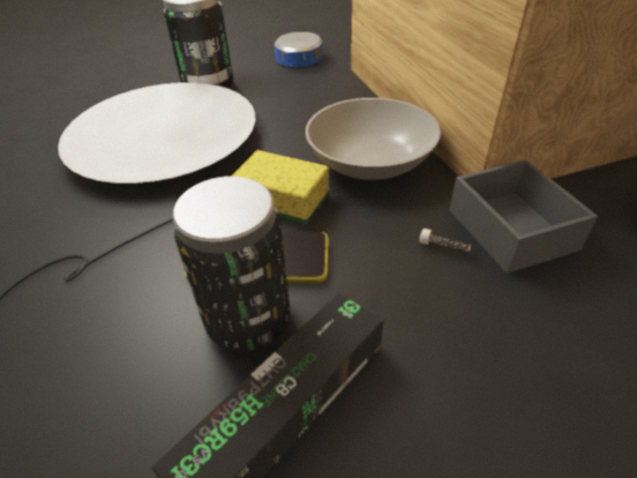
Looking at this photo, what's the depth of the jar at (199,36)? Tell me briefly.
27.6 inches from the camera.
Depth estimate for the bowl at (372,136), please. Tell me briefly.
Approximately 25.3 inches.
What's the depth of the tray at (523,211) in this frame? Tell me briefly.
20.7 inches.
Between point (174,359) and the bowl at (372,136), how far is it? Tell me briefly.
Around 15.7 inches.
camera to point (216,473) distance pls
Tell me briefly.
Around 11.5 inches.
At what distance from the camera does point (128,16) appear? Tell me briefly.
About 42.7 inches from the camera.
Figure out the depth difference between point (564,154) and the closer point (174,359)
Answer in a sentence.
It's 6.1 inches farther away.
